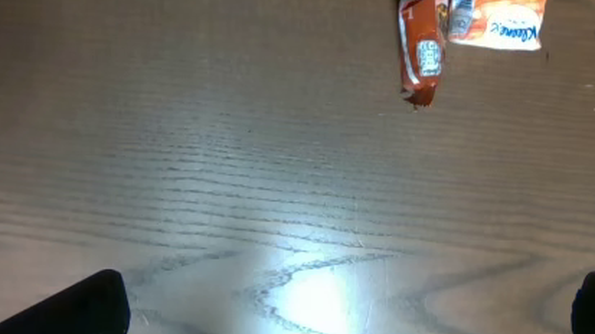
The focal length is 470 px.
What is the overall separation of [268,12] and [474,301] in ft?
0.818

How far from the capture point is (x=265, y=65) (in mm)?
285

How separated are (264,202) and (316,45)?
10.6 cm

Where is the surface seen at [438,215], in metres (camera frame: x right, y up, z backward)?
(0.098, -0.033, -0.317)

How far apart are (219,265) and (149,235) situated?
0.161 feet

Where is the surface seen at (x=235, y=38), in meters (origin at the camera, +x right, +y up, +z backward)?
(-0.036, 0.077, -0.279)

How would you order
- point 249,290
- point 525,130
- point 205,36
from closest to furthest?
point 205,36 → point 525,130 → point 249,290

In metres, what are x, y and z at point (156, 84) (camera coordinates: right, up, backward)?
(-0.083, 0.050, -0.287)

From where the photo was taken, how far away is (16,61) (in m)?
0.281

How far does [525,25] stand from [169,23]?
20.6 cm

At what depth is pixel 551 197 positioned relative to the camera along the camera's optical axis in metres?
0.316

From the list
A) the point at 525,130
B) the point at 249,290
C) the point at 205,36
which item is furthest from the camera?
the point at 249,290

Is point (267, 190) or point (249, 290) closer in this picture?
point (267, 190)

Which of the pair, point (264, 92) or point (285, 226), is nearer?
point (264, 92)

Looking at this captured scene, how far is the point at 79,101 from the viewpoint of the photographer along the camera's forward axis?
28.9 cm

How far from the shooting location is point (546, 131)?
0.301 m

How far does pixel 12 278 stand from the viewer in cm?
32.2

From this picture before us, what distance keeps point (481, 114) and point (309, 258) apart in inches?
5.95

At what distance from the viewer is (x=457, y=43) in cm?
28.3

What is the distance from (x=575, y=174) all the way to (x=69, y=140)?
33.3cm

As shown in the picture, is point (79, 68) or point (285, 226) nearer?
point (79, 68)

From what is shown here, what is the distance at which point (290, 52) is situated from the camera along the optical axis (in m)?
0.283

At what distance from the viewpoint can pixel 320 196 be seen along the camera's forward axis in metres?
0.311
